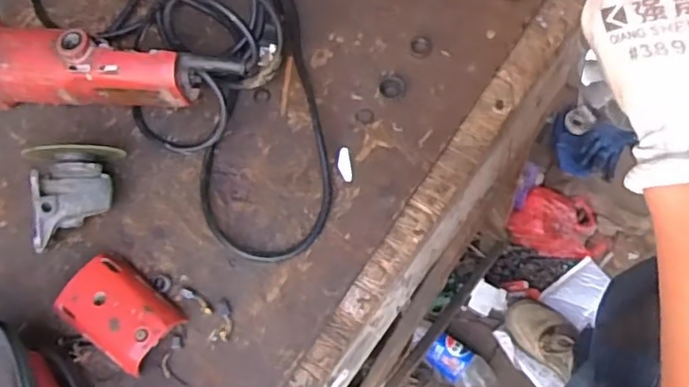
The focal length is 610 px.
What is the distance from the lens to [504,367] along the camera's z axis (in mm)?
1198

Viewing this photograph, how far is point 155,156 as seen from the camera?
0.53 m

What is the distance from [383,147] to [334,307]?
144mm

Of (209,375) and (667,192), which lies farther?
(209,375)

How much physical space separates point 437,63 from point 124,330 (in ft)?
1.13

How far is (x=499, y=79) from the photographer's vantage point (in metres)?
0.55

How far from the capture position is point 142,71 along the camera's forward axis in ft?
1.61

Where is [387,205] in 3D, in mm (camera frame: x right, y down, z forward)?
(36, 10, 503)

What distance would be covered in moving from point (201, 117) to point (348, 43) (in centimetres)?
15.0

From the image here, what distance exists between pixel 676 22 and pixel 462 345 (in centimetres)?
104.9

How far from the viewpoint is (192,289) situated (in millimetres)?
481

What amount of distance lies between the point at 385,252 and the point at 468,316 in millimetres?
806

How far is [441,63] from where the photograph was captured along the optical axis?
0.55m

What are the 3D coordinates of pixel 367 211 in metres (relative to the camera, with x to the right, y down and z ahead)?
(0.019, 0.015, 0.501)

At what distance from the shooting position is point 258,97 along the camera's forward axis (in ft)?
1.81

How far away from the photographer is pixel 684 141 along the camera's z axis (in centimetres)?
22.9

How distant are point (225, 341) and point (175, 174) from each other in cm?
15.3

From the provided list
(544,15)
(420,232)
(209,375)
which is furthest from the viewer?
(544,15)

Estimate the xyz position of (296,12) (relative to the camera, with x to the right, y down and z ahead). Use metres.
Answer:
(-0.045, -0.171, 0.583)

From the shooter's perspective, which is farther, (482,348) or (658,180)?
(482,348)

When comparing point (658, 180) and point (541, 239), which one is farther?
point (541, 239)

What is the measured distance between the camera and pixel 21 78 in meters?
0.51

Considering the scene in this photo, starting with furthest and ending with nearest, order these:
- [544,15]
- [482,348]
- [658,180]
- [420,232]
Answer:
[482,348], [544,15], [420,232], [658,180]
